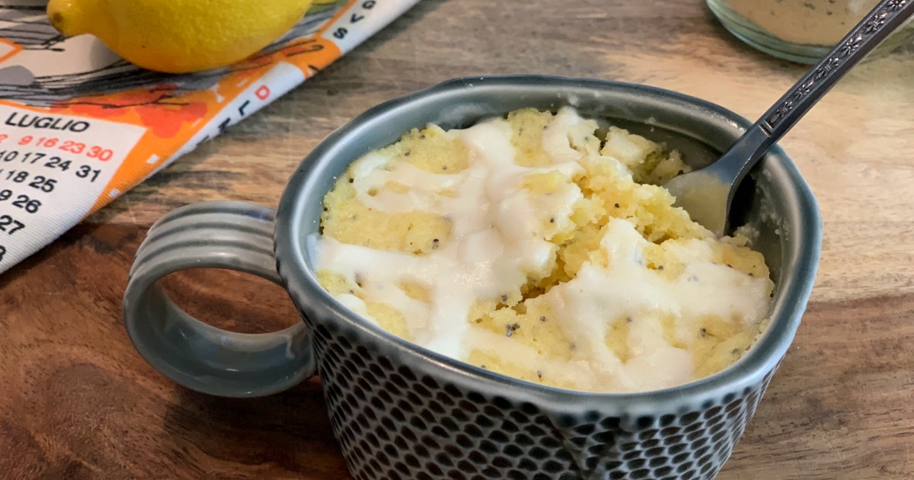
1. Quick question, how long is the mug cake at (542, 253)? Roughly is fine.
10cm
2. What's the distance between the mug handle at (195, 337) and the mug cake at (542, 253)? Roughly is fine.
8cm
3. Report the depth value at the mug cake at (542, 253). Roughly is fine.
23cm
